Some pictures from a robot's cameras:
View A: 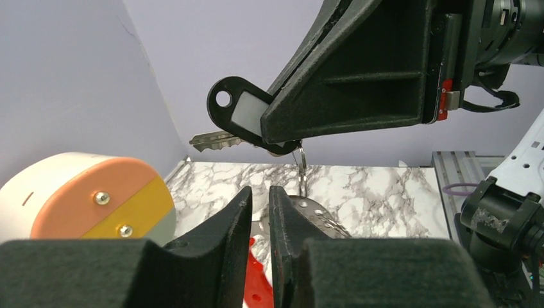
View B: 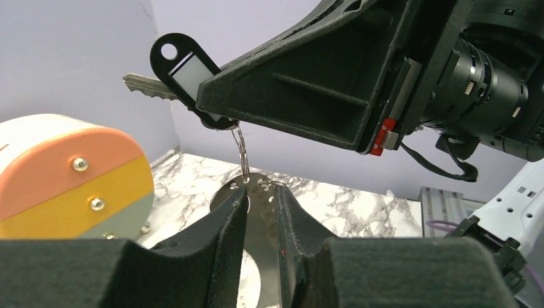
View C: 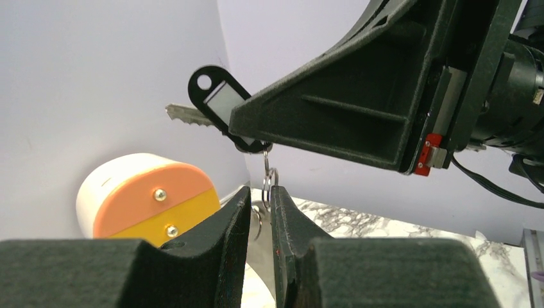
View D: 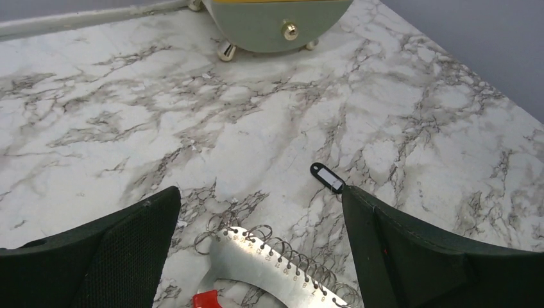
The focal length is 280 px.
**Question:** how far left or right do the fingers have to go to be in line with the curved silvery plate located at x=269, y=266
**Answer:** Right 3 mm.

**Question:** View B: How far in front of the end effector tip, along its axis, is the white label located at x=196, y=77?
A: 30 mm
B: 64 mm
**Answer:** A

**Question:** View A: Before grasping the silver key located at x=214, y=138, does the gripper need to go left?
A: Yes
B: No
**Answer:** A

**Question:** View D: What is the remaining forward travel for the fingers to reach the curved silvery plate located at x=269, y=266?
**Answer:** 7 mm.

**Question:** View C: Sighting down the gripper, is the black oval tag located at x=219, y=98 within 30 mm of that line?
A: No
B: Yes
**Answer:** A

